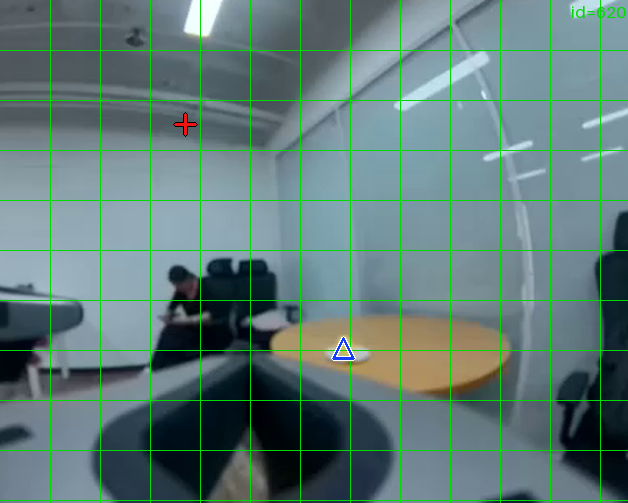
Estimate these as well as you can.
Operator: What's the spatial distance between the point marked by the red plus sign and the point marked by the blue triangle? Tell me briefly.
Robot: About 2.96 metres apart.
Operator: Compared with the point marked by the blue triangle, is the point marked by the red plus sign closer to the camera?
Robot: No.
